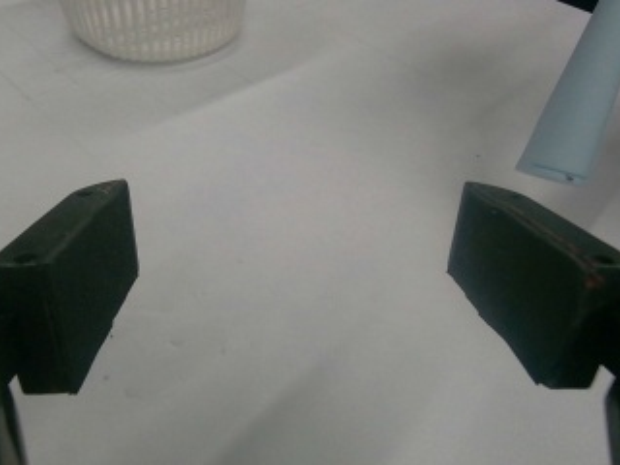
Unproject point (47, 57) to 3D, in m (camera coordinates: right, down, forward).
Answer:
(-0.172, -0.115, 0.261)

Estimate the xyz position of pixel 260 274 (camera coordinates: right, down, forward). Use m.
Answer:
(-0.023, 0.019, 0.189)

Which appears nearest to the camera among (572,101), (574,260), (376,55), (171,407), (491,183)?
(574,260)

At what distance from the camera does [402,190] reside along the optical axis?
24.4 centimetres

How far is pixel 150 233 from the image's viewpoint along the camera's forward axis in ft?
0.623

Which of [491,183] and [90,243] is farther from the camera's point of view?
[491,183]

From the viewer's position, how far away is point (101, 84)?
9.95 inches

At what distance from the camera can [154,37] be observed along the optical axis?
25.7 centimetres

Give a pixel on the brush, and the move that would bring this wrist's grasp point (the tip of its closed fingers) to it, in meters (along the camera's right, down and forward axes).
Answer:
[586, 107], offset (0.127, -0.051, 0.090)

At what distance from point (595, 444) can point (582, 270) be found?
0.143 meters

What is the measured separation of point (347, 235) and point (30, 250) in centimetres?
16.1

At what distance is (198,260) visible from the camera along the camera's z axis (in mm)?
186

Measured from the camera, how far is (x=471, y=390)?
6.82 inches

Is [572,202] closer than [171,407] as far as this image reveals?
No

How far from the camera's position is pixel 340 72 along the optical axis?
316 mm

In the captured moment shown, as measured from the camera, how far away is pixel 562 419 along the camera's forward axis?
17.5 cm

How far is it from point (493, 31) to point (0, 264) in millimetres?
462
